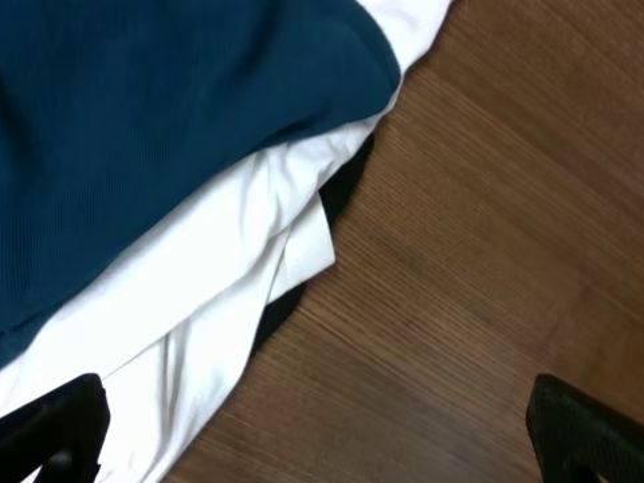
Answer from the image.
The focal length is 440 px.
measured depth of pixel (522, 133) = 229 millimetres.
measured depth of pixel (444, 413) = 222 millimetres.
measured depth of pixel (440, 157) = 219 millimetres.
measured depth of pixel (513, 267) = 229 millimetres.
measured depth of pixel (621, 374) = 247 millimetres.
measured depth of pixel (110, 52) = 162 millimetres.
